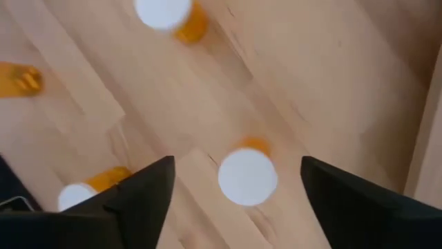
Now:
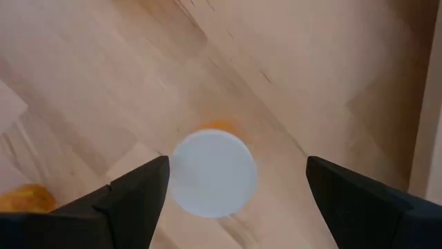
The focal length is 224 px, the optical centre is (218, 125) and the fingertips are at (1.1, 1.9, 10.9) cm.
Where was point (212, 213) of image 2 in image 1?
[240, 201]
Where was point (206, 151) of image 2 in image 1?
[244, 162]
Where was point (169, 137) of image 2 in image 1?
[217, 145]
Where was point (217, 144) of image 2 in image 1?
[252, 158]
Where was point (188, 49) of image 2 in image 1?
[238, 83]
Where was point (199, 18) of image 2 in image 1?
[247, 61]
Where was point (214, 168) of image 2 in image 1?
[249, 172]
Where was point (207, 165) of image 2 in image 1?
[244, 170]
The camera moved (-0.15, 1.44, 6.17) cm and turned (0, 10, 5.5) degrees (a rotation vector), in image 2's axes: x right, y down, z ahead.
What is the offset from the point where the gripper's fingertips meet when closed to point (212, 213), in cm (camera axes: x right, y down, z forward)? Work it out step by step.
In image 1: (240, 201)
Lens distortion: small
With the camera's turn undone = (240, 201) rotated by (0, -10, -5.5) degrees = (208, 200)
Shift in y = 200 − 213 = -13 px
Pixels from centre = 200 − 125 = 75 px
Depth = (focal length × move down − pixels from centre × move ahead) / shift = (224 × 1.44 − 75 × 6.17) / (-13) = (322.56 − 462.75) / (-13) = -140.19 / (-13) = 10.8 cm
Right of the camera = (x − centre x) × depth / focal length = (212 − 218) × 10.8 / 224 = -0.3 cm
Down from the camera = (y − centre y) × depth / focal length = (213 − 125) × 10.8 / 224 = 4.2 cm
Offset = (right, down, depth) − fingertips = (-0.3, 4.2, 10.8) − (1.1, 1.9, 10.9) = (-1.4, 2.3, -0.1) cm
If I closed now, would that point be between the fingertips? no
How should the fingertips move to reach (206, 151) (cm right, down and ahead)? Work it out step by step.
In image 1: (244, 162)
Lens distortion: small
With the camera's turn undone = (244, 162) rotated by (0, -10, -5.5) degrees = (208, 161)
Shift in y = 161 − 151 = 10 px
Pixels from centre = 161 − 125 = 36 px
Depth = (focal length × move down − pixels from centre × move ahead) / shift = (224 × 1.44 − 36 × 6.17) / 10 = (322.56 − 222.12) / 10 = 100.44 / 10 = 10.0 cm
Right of the camera = (x − centre x) × depth / focal length = (206 − 218) × 10.0 / 224 = -0.5 cm
Down from the camera = (y − centre y) × depth / focal length = (151 − 125) × 10.0 / 224 = 1.2 cm
Offset = (right, down, depth) − fingertips = (-0.5, 1.2, 10.0) − (1.1, 1.9, 10.9) = (-1.6, -0.7, -0.9) cm
If I closed now, would that point be between the fingertips? yes
